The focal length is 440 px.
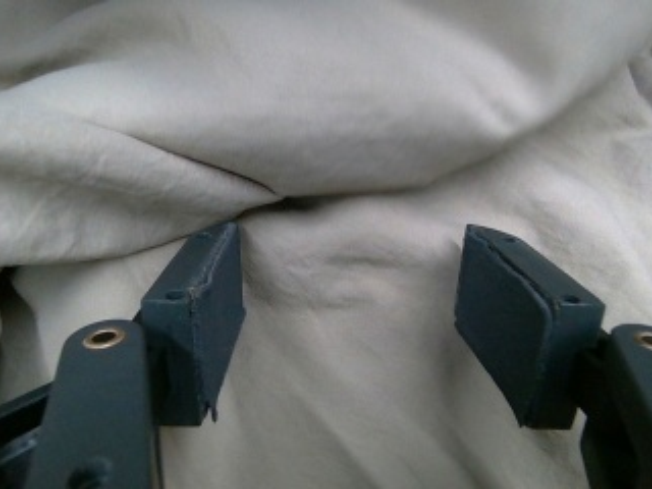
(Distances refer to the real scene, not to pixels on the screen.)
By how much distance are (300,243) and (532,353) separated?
0.198 feet

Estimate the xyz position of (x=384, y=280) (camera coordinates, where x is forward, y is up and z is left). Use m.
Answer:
(0.116, -0.009, -0.015)

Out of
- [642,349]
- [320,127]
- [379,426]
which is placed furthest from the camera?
[320,127]

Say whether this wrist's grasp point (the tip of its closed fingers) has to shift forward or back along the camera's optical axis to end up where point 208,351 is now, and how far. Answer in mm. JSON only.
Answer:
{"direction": "back", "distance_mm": 36}

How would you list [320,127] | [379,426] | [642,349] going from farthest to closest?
[320,127] → [379,426] → [642,349]

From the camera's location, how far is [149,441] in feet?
0.158

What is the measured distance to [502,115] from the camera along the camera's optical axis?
13.2 cm

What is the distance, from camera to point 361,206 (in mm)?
124

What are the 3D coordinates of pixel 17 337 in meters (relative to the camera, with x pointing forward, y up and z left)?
(0.109, -0.023, 0.078)

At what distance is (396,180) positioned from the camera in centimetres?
12.4

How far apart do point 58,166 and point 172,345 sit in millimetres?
48

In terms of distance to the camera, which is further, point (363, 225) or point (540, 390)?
point (363, 225)

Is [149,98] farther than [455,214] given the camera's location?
No

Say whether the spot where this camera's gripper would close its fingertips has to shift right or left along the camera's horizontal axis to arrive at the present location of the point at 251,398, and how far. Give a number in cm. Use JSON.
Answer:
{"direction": "left", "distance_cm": 2.4}

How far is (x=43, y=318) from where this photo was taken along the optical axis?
106 millimetres

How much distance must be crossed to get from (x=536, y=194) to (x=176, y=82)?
106mm

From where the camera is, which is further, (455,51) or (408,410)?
(455,51)

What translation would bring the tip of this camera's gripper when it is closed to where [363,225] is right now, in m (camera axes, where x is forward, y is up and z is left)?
(0.005, 0.012, -0.004)

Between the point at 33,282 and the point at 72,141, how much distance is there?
1.70 inches

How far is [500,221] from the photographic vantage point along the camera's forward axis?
12.7 cm

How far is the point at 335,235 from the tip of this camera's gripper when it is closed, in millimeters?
10

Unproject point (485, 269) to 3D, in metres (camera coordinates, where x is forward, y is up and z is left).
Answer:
(0.091, -0.005, -0.032)

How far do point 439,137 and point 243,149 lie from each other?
5.6cm

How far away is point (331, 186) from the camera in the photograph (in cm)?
12.0

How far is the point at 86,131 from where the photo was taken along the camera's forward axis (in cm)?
9.1

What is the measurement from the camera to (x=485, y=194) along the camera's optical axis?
13.4 centimetres

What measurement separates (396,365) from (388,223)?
37mm
